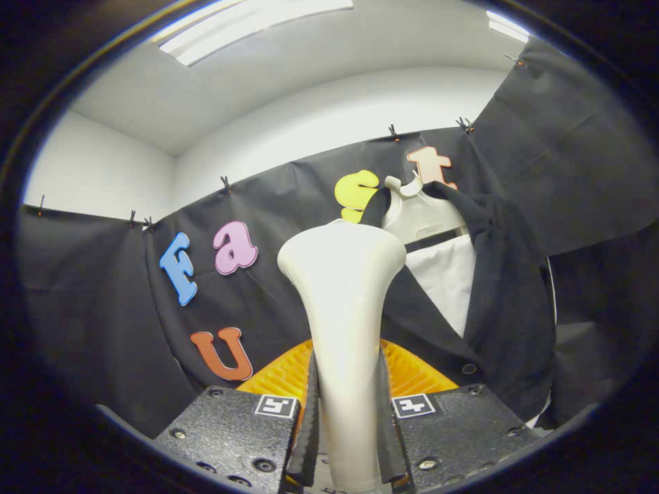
Point (219, 259) nearer to the lens than point (310, 387)? True or false?
Answer: false
Am I right that point (521, 169) is closer to the camera than point (400, 364), or not? True or false?
Answer: false
Seen from the camera, which is farther off, point (378, 206) or point (306, 206)?
Answer: point (306, 206)
Depth of point (295, 322) from the viewer, in mm? Just the number.
Answer: 739
